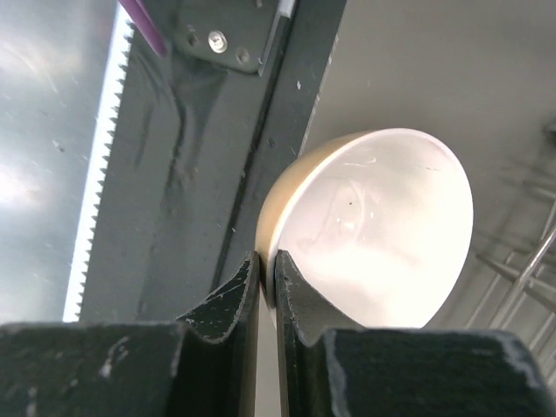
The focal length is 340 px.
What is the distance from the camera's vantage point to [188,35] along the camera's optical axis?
263 millimetres

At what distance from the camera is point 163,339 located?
0.110 ft

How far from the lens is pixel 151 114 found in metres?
0.279

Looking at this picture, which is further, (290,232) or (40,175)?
(40,175)

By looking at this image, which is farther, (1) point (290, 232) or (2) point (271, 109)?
(2) point (271, 109)

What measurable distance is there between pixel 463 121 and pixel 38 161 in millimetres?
356

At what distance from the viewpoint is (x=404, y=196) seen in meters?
0.179

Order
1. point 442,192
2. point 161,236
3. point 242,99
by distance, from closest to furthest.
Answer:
point 442,192 < point 242,99 < point 161,236

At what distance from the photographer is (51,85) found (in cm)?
27.9

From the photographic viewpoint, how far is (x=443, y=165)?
0.155 m

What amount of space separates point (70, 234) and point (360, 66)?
287 mm

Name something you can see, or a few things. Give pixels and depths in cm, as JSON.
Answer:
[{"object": "beige bowl", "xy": [374, 226], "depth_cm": 19.0}]

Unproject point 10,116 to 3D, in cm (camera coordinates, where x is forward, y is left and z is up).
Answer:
(28.6, 22.5, 7.8)

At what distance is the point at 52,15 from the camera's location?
0.268m

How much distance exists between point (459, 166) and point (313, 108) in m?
0.153

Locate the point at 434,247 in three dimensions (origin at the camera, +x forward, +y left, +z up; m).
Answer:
(0.178, -0.082, -0.020)

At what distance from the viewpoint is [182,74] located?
0.890 ft

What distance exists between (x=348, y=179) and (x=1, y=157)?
30.0cm
